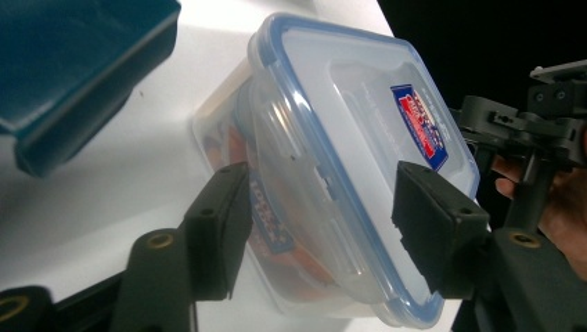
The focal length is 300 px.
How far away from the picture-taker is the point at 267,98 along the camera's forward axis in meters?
0.09

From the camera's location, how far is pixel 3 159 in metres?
0.09

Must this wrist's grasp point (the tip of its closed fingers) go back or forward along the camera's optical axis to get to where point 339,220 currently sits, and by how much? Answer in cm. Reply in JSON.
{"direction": "back", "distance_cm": 2.4}

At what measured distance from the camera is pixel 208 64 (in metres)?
0.16

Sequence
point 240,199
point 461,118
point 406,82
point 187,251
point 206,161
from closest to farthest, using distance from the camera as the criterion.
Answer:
point 187,251, point 240,199, point 206,161, point 406,82, point 461,118

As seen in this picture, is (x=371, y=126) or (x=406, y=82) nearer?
(x=371, y=126)

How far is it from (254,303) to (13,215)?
91mm

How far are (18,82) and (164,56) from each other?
0.121ft

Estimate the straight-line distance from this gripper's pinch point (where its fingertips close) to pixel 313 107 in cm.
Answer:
3.3

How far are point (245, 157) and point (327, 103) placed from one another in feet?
0.11

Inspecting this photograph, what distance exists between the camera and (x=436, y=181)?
0.08m

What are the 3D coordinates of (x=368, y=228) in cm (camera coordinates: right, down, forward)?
(2.2, 1.9, 9.0)

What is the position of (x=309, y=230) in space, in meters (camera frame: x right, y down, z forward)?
(0.005, 0.020, 0.096)

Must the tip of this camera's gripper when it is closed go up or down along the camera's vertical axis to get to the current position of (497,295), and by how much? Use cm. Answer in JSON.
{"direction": "down", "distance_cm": 1.9}

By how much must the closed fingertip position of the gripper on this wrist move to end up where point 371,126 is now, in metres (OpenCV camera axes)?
(0.023, -0.024, 0.011)

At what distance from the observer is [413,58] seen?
207 millimetres

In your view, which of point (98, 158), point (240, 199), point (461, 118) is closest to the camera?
point (240, 199)

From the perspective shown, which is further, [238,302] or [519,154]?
[519,154]

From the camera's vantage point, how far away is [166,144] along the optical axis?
0.13 metres

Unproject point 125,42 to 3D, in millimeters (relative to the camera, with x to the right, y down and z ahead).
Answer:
(-35, -26, 62)

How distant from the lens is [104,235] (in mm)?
101

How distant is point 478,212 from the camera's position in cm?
6.8

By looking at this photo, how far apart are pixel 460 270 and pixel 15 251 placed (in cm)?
11.8

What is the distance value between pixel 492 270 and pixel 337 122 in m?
0.06

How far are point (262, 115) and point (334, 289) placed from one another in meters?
0.06

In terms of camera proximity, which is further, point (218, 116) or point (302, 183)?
point (218, 116)

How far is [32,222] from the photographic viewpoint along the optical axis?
0.09 meters
